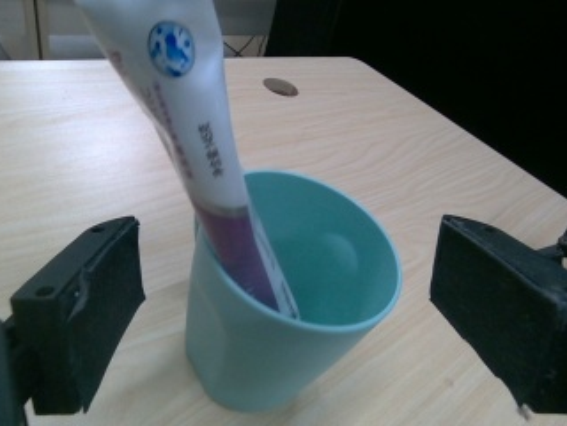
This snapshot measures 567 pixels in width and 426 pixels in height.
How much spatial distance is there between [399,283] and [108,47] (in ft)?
0.431

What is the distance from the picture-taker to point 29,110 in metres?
0.314

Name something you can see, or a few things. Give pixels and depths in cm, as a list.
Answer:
- teal cup (291,354): 14.2 cm

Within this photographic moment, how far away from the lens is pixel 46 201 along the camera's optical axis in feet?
0.825

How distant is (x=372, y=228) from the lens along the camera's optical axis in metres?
0.184

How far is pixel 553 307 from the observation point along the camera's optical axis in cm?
6.7

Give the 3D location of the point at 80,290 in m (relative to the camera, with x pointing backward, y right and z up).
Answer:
(-0.068, -0.037, -0.014)

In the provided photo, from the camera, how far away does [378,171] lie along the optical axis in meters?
0.429

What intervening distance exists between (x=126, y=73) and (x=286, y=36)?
1495 millimetres

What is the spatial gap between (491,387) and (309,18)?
143.1cm

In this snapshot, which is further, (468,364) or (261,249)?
(468,364)

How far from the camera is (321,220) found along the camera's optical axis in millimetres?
202

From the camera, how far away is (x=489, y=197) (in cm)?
46.4

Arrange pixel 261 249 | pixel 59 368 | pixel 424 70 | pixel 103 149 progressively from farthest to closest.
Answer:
pixel 424 70, pixel 103 149, pixel 261 249, pixel 59 368

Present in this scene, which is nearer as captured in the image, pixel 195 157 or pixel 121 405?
pixel 195 157

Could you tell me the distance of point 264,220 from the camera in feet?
0.669

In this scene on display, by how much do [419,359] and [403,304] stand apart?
0.141ft

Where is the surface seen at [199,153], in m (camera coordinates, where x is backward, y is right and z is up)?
(-0.103, -0.023, 0.016)
